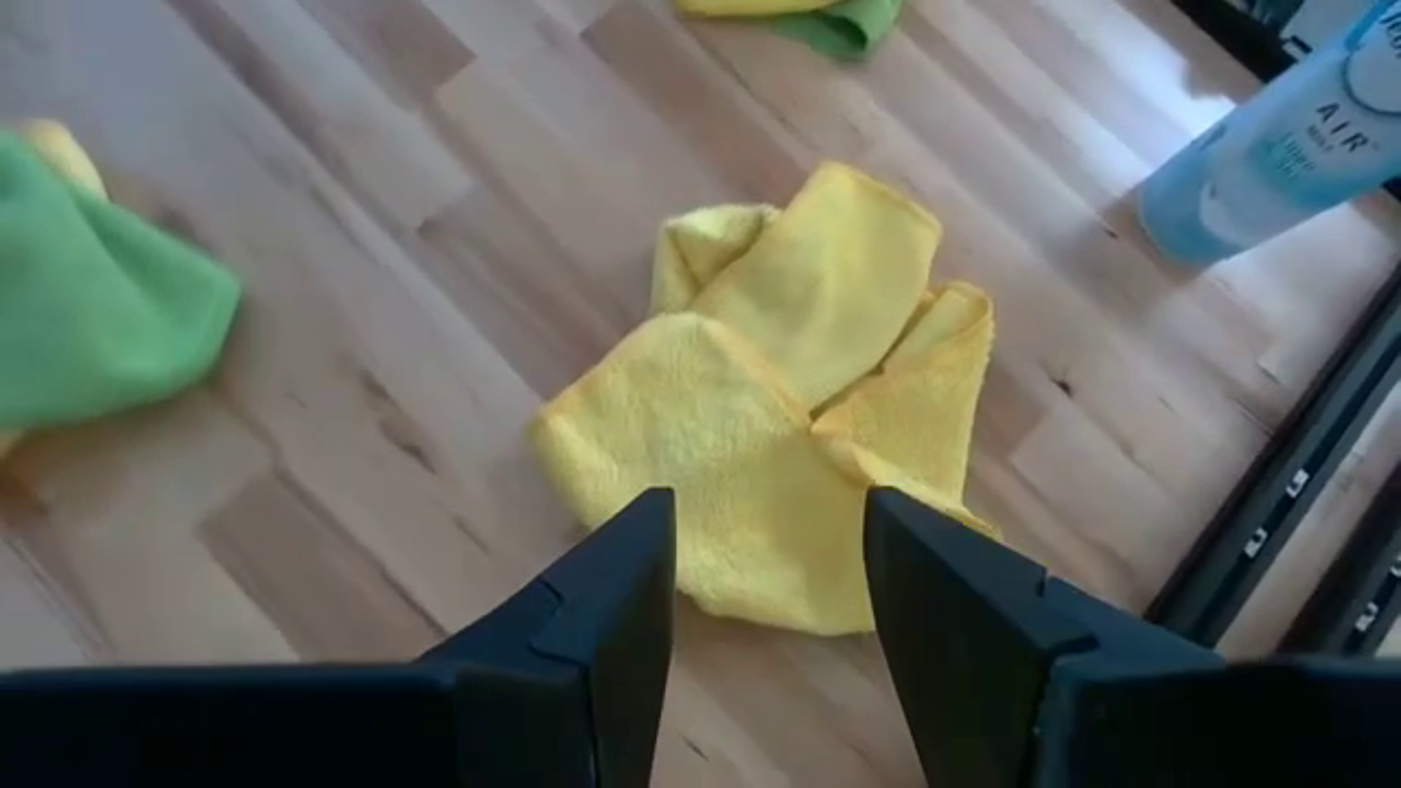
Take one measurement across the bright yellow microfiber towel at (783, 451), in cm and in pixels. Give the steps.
True span ≈ 18.9 cm
Opposite edges: (689, 594), (936, 221)
Span in the image = √((936 - 689)² + (594 - 221)²) = 447 px
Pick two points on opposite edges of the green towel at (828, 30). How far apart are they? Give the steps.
True span ≈ 5.4 cm
Opposite edges: (780, 30), (887, 30)
Span in the image = 887 - 780 = 107 px
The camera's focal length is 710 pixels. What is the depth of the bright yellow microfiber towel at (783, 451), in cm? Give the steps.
Distance = focal length × true span / span in the image = 710 × 18.9 / 447 = 30.0 cm
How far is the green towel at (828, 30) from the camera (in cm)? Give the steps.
Distance = focal length × true span / span in the image = 710 × 5.4 / 107 = 35.8 cm
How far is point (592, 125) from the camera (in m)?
0.336
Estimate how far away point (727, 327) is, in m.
0.297
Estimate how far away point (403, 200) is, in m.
0.315
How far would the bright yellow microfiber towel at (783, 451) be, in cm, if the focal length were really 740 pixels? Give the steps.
Distance = focal length × true span / span in the image = 740 × 18.9 / 447 = 31.3 cm
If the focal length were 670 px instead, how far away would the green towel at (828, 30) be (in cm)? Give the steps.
Distance = focal length × true span / span in the image = 670 × 5.4 / 107 = 33.8 cm
